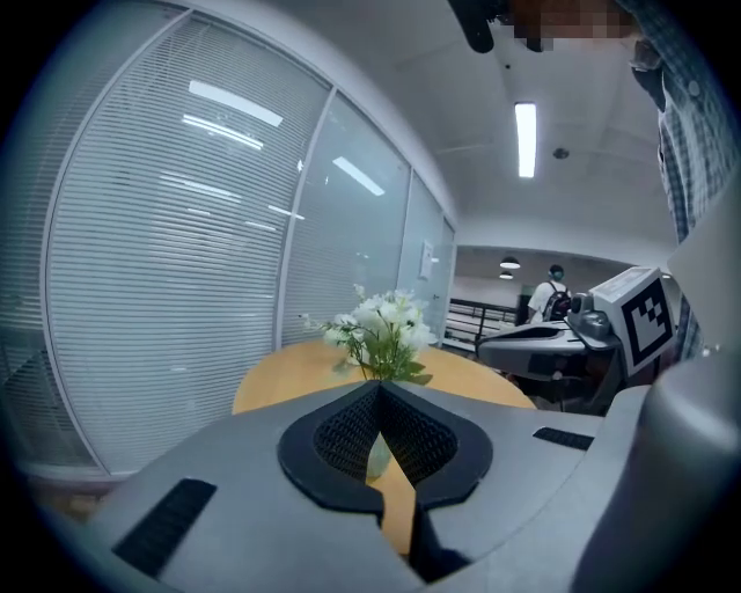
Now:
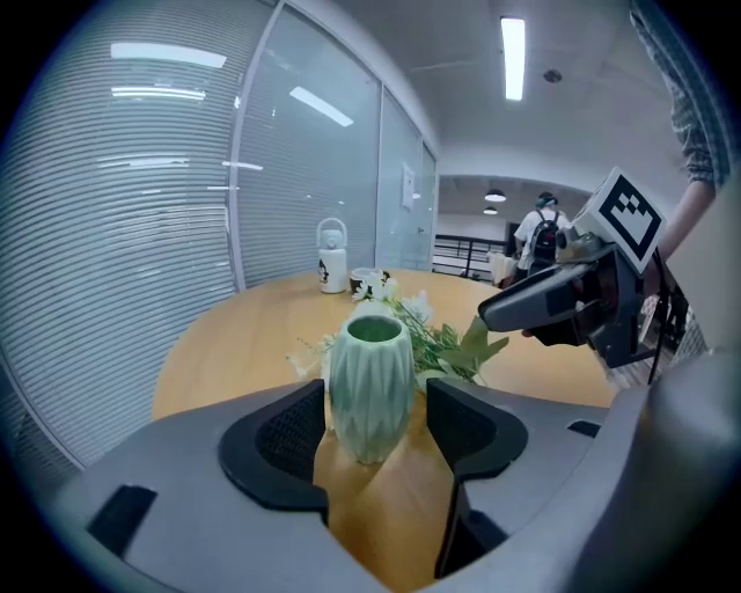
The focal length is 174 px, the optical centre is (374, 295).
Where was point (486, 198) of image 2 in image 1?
[502, 265]
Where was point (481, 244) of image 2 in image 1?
[493, 311]
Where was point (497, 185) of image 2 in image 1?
[512, 254]
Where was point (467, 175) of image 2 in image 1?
[482, 246]
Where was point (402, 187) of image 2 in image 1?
[421, 259]
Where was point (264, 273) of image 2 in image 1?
[297, 332]
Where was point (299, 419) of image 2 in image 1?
on the gripper
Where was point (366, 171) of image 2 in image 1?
[391, 249]
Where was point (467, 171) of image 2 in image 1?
[482, 243]
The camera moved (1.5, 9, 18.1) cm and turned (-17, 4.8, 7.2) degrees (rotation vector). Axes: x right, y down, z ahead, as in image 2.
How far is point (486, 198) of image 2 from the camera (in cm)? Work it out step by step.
In image 1: (502, 265)
Lens distortion: too large to triangulate
Depth by eye ≈ 364.9 cm
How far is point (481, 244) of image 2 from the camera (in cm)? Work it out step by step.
In image 1: (493, 311)
Lens distortion: too large to triangulate
Depth by eye ≈ 306.9 cm
